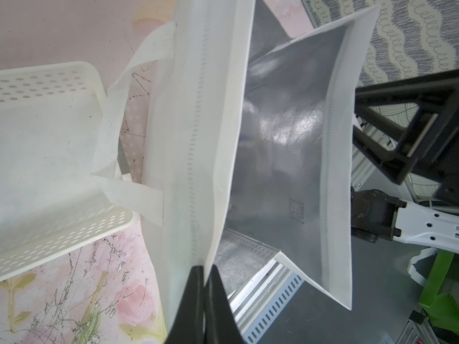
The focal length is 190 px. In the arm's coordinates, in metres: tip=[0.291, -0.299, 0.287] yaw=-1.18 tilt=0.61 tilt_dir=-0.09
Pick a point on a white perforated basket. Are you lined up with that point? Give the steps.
White perforated basket: at (5, 86)
Spot straight below the gripper: (157, 206)
Error right in the image ≈ -0.194 m
Error up in the image ≈ 0.156 m
Image right, in the arm's axes = (cos(yaw), sin(yaw)) = (cos(-1.18), sin(-1.18)) = (0.381, -0.925)
Image up, in the arm's axes = (-sin(yaw), cos(yaw)) = (0.925, 0.381)
Move = error right · image right + error up · image up = -0.194 · (0.381, -0.925) + 0.156 · (0.925, 0.381) = (0.070, 0.239) m
New position = tip + move = (0.291, -0.299) + (0.070, 0.239) = (0.361, -0.060) m
Length of the move = √(0.070² + 0.239²) = 0.249 m
Lined up (within 0.02 m)? 0.249 ≥ 0.02, so no
